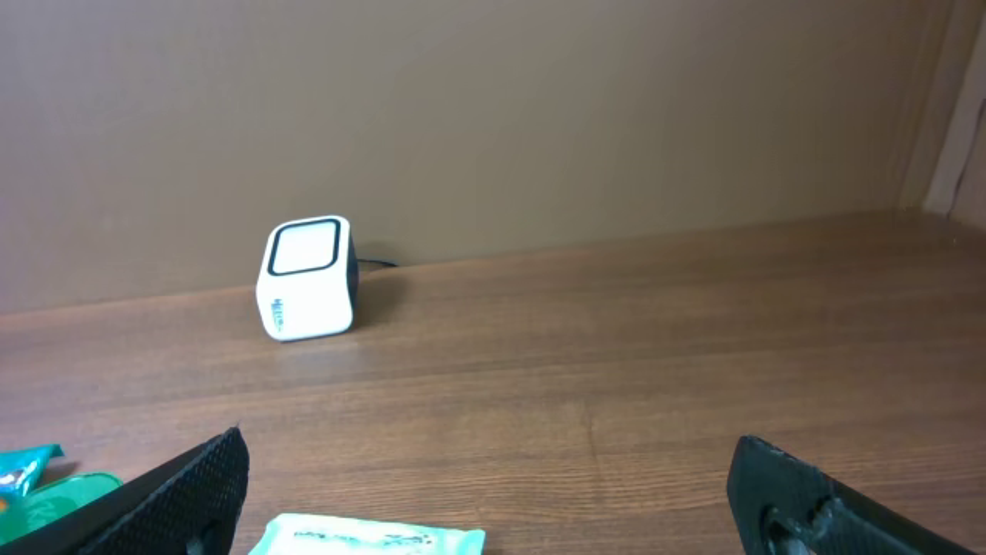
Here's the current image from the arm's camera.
1. Would it be accurate to say the white barcode scanner is farther from the camera than the teal packet at (313, 532)?
yes
2. Cutting a taut straight cable from the camera to each object, which object, the white barcode scanner or the teal packet at (313, 532), gets the shorter cable?
the teal packet
3. If the white barcode scanner were pushed directly toward the centre of the photo, which way would it move in the image, right or left?
right
